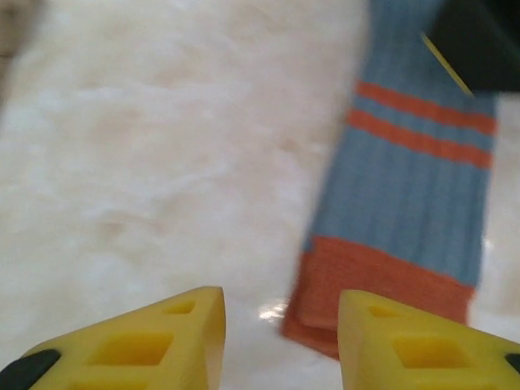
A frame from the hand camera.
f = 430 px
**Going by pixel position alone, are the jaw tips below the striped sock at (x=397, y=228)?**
Yes.

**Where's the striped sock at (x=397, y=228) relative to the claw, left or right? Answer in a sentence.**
Compared with the jaws, the striped sock at (x=397, y=228) is off to the right.

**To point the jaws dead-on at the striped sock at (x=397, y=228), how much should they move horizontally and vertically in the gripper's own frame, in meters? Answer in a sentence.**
Aligning the claw with the striped sock at (x=397, y=228) in gripper coordinates takes 0.055 meters right and 0.048 meters down.

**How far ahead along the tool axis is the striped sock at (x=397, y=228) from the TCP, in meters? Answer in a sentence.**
The forward offset of the striped sock at (x=397, y=228) from the gripper's fingertips along the tool axis is 0.096 meters.

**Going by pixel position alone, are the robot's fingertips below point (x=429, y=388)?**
No.

